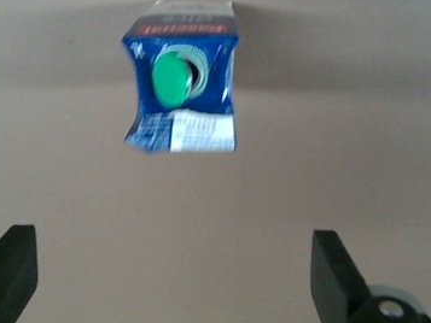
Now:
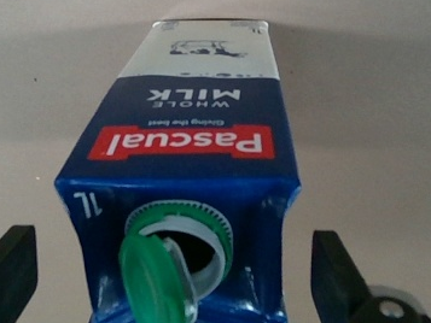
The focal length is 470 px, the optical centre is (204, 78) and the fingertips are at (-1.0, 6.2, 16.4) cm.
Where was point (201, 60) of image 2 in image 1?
[189, 10]
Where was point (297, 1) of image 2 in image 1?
out of view
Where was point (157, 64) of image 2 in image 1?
[162, 13]
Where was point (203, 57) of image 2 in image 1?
[190, 9]
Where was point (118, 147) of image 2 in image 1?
[151, 31]
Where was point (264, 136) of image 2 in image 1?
[224, 26]
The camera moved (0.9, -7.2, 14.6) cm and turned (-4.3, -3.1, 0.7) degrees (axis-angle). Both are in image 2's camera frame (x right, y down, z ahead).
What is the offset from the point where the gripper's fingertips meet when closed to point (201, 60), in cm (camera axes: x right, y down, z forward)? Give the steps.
Same point in image 1: (189, 10)
Lens distortion: small
Corrected for the turn = (189, 10) rotated by (4.3, 3.1, -0.7) degrees = (213, -26)
Shift in y = -26 − 60 = -86 px
Pixels from centre = -26 − 78 = -104 px
Depth = (focal length × move down − pixels from centre × move ahead) / shift = (470 × (-7.2) − (-104) × 14.6) / (-86) = (-3384 − (-1518.4)) / (-86) = -1865.6 / (-86) = 21.7 cm
Right of the camera = (x − centre x) × depth / focal length = (201 − 204) × 21.7 / 470 = -0.1 cm
Down from the camera = (y − centre y) × depth / focal length = (60 − 78) × 21.7 / 470 = -0.8 cm
Offset = (right, down, depth) − fingertips = (-0.1, -0.8, 21.7) − (-1.0, 6.2, 16.4) = (0.9, -7.0, 5.3) cm
Between the fingers? no
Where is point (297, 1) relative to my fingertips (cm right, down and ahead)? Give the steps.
Same point in image 1: out of view, so can't triangulate
Estimated depth ≈ 29.8 cm
Right of the camera = (x − centre x) × depth / focal length = (297 − 204) × 29.8 / 470 = 5.9 cm
Down from the camera = (y − centre y) × depth / focal length = (1 − 78) × 29.8 / 470 = -4.9 cm
Offset = (right, down, depth) − fingertips = (5.9, -4.9, 29.8) − (-1.0, 6.2, 16.4) = (6.9, -11.1, 13.4) cm
Between the fingers? no
